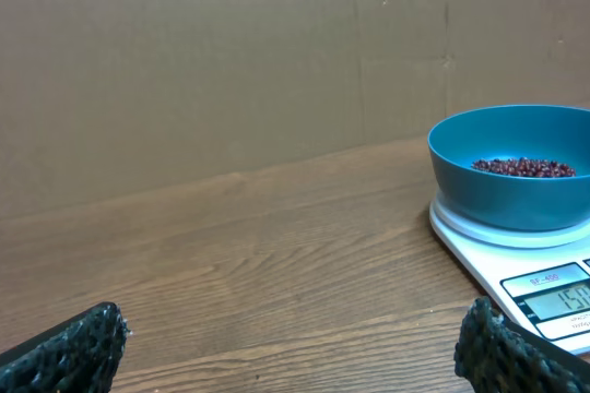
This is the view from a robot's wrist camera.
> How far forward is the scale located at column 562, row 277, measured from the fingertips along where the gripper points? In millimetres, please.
Around 152 millimetres to go.
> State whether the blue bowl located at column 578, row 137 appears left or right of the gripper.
I'd say right.
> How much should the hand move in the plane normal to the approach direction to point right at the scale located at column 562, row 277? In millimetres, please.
The in-plane displacement from the gripper axis to the scale located at column 562, row 277 amounts to 210 millimetres right and 107 millimetres down.
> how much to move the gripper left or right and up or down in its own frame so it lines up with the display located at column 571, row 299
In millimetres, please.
The sideways and vertical offset from the gripper's axis to the display located at column 571, row 299 is 206 millimetres right and 112 millimetres down.
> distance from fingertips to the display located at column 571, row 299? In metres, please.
roughly 0.270 metres
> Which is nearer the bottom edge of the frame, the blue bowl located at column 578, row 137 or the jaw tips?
The jaw tips are nearer the bottom of the frame than the blue bowl located at column 578, row 137.
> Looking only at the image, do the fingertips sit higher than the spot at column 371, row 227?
No.
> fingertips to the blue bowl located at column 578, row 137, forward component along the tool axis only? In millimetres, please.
Looks like 269 millimetres.
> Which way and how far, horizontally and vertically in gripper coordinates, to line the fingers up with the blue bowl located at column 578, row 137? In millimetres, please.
It's 278 millimetres right and 26 millimetres down in the gripper's frame.
